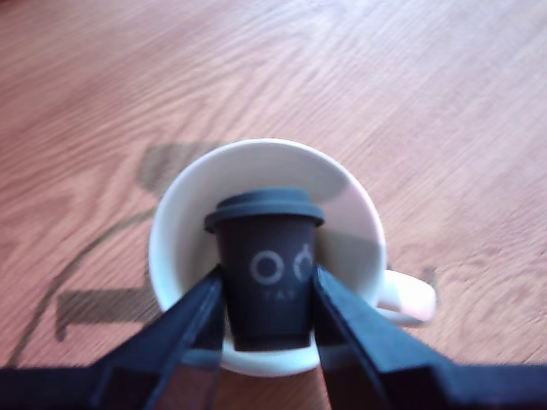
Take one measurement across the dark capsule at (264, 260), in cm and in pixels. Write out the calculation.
Physical size ≈ 4.1 cm
Edge pixels: (264, 189), (264, 350)
Size in the image = 350 - 189 = 161 px
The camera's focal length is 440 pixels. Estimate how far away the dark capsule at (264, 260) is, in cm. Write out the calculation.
Distance from the camera = focal length · physical size / size in the image = 440 · 4.1 / 161 = 11.2 cm
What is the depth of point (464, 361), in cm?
21.8
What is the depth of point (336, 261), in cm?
18.5
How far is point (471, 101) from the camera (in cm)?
26.9
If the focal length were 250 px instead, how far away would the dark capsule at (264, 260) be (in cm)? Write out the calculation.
Distance from the camera = focal length · physical size / size in the image = 250 · 4.1 / 161 = 6.4 cm
